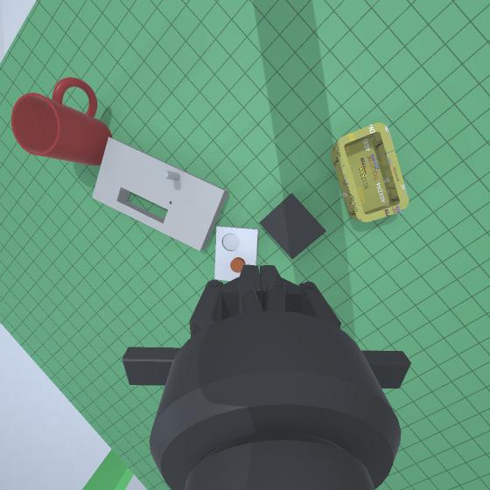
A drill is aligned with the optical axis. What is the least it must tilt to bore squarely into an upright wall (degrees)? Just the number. 75
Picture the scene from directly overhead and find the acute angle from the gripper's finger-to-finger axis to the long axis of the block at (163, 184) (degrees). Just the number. 23
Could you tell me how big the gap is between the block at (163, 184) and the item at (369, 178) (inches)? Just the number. 5.6
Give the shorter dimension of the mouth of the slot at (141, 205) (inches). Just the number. 0.8
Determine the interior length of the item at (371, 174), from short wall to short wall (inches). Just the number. 3.3
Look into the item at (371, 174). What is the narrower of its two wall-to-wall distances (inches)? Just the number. 1.5
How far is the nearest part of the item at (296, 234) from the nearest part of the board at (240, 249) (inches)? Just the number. 0.4
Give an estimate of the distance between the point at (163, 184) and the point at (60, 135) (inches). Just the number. 4.8
